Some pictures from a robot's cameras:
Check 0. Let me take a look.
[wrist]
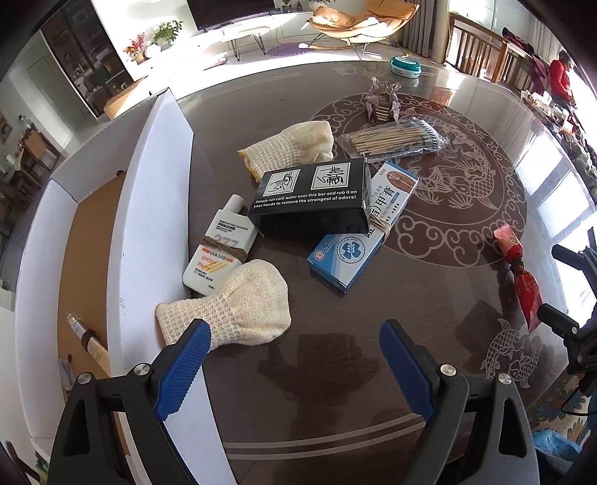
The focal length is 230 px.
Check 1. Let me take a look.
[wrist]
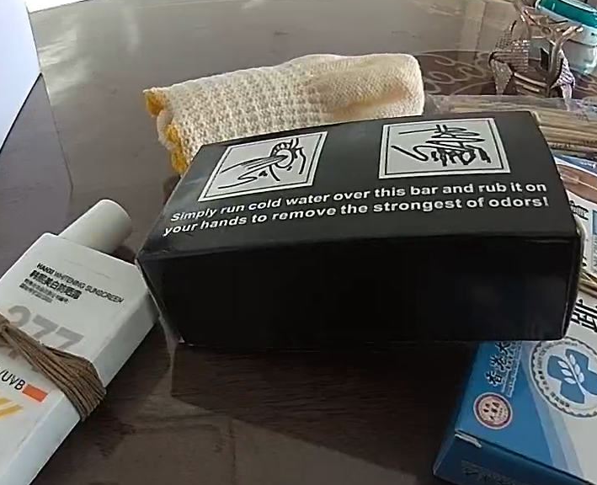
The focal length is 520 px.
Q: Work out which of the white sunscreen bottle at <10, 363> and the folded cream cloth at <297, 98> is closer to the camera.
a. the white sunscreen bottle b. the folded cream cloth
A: a. the white sunscreen bottle
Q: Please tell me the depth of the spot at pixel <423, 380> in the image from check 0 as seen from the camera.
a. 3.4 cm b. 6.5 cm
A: b. 6.5 cm
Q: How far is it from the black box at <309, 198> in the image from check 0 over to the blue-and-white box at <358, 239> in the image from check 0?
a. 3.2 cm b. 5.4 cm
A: b. 5.4 cm
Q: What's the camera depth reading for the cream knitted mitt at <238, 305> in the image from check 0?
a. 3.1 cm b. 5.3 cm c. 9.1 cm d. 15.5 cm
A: d. 15.5 cm
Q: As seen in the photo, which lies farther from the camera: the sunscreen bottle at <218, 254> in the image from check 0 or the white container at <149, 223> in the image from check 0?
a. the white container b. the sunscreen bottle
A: b. the sunscreen bottle
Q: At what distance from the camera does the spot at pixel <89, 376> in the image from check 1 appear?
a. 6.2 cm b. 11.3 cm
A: b. 11.3 cm
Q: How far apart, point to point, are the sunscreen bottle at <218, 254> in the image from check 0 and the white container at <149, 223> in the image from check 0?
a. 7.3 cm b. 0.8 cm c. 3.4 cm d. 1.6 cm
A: a. 7.3 cm
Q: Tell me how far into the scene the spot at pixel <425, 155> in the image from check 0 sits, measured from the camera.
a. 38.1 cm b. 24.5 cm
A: b. 24.5 cm
